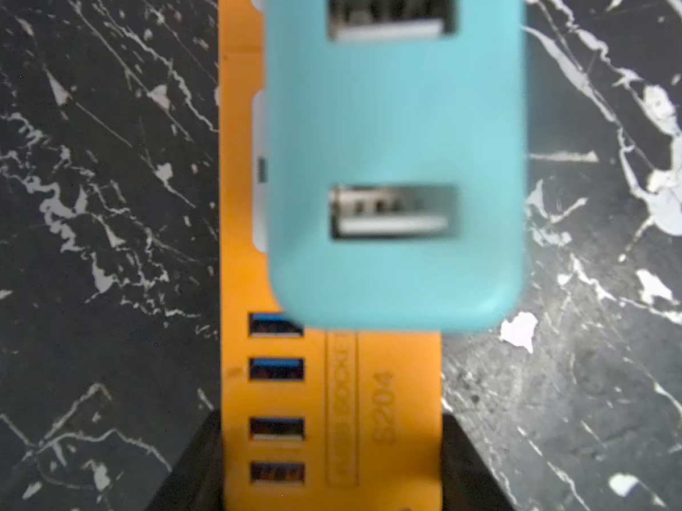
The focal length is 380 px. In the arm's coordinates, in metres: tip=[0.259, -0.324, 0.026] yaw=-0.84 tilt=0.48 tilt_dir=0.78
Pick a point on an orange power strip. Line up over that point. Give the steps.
Orange power strip: pixel (393, 455)
Spot straight below the gripper: (336, 438)
Error right in the image ≈ 0.012 m
Error up in the image ≈ 0.006 m, ignoring height (the point only appears below the landing spot because of the viewpoint)
Image right, in the arm's axes = (cos(yaw), sin(yaw)) = (cos(-0.84), sin(-0.84)) = (0.667, -0.745)
Image up, in the arm's axes = (-sin(yaw), cos(yaw)) = (0.745, 0.667)
Move = error right × image right + error up × image up = 0.012 × (0.667, -0.745) + 0.006 × (0.745, 0.667) = (0.012, -0.005) m
New position = tip + move = (0.259, -0.324) + (0.012, -0.005) = (0.271, -0.329) m
Distance to move = √(0.012² + (-0.005)²) = 0.013 m
Lined up before moving (within 0.02 m)? 0.013 < 0.02, so yes
